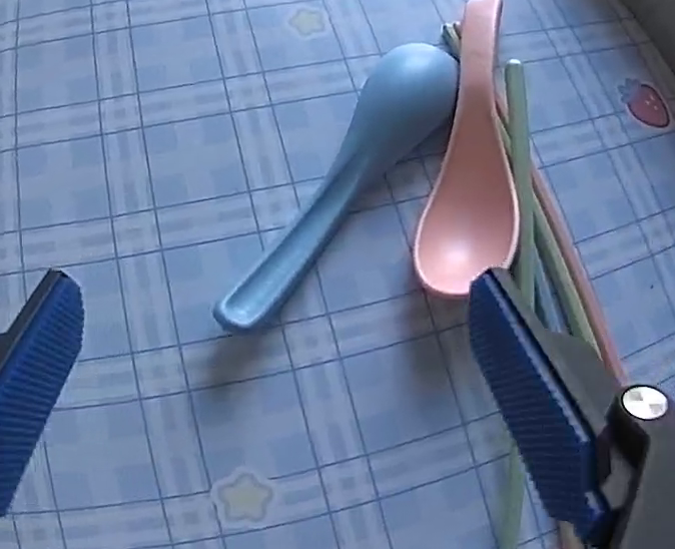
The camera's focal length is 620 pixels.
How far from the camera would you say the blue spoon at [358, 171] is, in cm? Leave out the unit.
22.3
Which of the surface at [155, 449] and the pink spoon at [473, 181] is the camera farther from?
pink spoon at [473, 181]
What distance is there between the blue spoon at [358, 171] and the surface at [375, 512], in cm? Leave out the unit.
12.1
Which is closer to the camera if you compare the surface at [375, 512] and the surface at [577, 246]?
surface at [375, 512]
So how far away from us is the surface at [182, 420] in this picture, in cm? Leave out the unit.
19.8
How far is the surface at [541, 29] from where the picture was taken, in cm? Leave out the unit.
27.0
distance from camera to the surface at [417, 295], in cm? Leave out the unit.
22.3
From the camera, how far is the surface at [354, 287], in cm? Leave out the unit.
22.1
